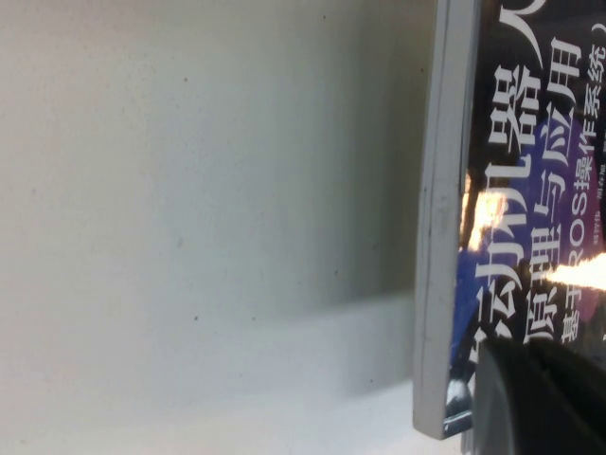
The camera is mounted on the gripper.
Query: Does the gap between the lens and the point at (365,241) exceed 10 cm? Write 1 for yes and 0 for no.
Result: 1
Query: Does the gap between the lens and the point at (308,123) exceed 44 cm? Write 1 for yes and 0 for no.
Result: 0
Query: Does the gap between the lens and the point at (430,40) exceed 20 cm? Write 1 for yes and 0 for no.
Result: 1
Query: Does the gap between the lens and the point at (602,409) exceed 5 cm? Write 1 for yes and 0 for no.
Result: 1
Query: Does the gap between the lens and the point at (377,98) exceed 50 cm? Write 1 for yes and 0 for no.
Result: 0
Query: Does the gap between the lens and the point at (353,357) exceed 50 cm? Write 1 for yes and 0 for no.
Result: 0
